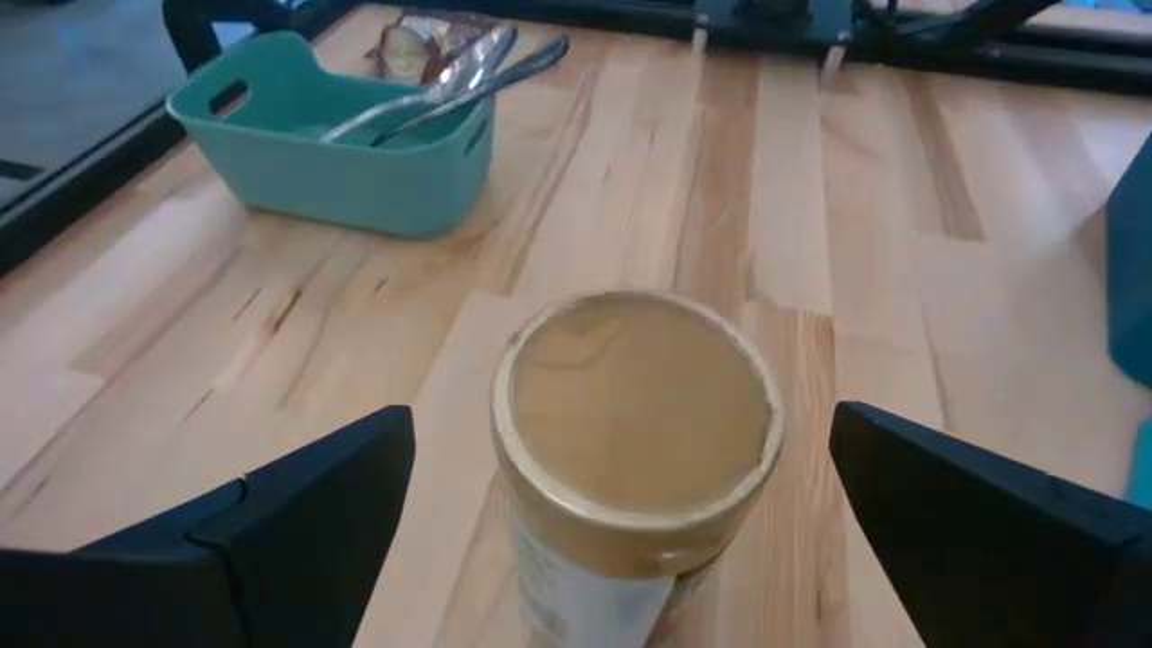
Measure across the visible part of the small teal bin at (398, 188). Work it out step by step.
Real size ≈ 16.1 cm
Edge pixels: (180, 89), (478, 188)
Apparent size = √((478 − 180)² + (188 − 89)²) = 314 px
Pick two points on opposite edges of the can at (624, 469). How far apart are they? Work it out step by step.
Real size ≈ 5.3 cm
Edge pixels: (508, 490), (782, 441)
Apparent size = √((782 − 508)² + (490 − 441)²) = 278 px
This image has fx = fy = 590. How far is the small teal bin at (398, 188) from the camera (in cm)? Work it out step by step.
Distance = focal length × real size / apparent size = 590 × 16.1 / 314 = 30.3 cm
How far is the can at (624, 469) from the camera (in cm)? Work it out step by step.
Distance = focal length × real size / apparent size = 590 × 5.3 / 278 = 11.2 cm
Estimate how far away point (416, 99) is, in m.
0.314
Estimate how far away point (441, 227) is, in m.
0.308
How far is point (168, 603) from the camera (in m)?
0.050
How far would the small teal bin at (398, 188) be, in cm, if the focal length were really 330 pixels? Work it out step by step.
Distance = focal length × real size / apparent size = 330 × 16.1 / 314 = 16.9 cm
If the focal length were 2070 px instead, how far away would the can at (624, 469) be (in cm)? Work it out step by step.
Distance = focal length × real size / apparent size = 2070 × 5.3 / 278 = 39.5 cm
